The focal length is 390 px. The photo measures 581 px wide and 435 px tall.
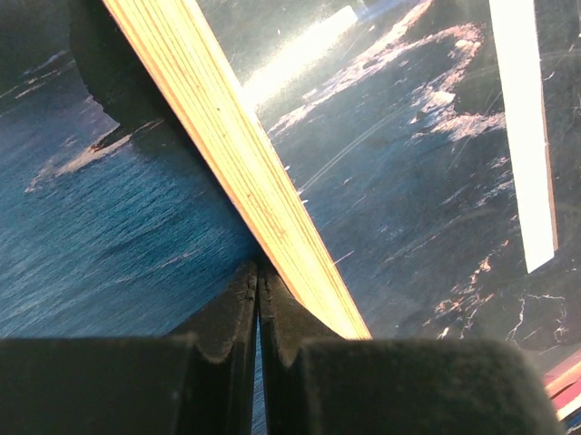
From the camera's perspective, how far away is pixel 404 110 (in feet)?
0.47

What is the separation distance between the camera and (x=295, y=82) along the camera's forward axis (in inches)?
4.88

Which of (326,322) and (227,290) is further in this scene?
(326,322)

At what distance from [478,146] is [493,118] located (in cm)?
1.2

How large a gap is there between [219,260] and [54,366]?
0.367ft

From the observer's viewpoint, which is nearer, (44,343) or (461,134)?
(44,343)

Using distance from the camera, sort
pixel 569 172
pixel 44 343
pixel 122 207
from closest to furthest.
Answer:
pixel 44 343 < pixel 122 207 < pixel 569 172

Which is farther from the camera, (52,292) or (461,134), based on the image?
(461,134)

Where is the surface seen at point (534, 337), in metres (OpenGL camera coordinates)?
(0.151, -0.075, -0.252)

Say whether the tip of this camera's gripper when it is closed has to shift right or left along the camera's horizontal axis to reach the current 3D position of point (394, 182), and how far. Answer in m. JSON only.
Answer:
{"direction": "right", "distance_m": 0.053}

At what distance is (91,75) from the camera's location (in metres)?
0.10

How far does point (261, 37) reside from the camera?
0.11m

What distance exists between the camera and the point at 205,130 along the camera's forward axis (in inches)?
4.32

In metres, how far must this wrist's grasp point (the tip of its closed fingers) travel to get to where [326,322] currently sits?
0.03

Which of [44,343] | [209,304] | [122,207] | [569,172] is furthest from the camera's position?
[569,172]

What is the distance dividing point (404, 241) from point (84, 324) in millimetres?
130

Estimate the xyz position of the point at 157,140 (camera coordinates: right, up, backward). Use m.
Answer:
(-0.040, 0.023, -0.116)

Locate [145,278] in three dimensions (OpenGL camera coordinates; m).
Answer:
(-0.051, -0.021, -0.133)

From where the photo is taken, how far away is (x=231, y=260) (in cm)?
14.4

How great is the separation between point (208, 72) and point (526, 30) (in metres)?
0.12

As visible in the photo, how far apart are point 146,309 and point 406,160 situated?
0.11 metres

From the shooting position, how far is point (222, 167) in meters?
0.12

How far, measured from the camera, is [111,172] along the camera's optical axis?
11.4 cm

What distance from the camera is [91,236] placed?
0.12 metres

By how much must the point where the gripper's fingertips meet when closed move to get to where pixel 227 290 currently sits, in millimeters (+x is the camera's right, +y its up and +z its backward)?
(-4, -1, 41)

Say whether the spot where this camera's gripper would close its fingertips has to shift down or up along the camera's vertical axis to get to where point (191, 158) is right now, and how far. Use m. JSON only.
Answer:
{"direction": "up", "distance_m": 0.038}

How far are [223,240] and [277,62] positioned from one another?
0.204 feet
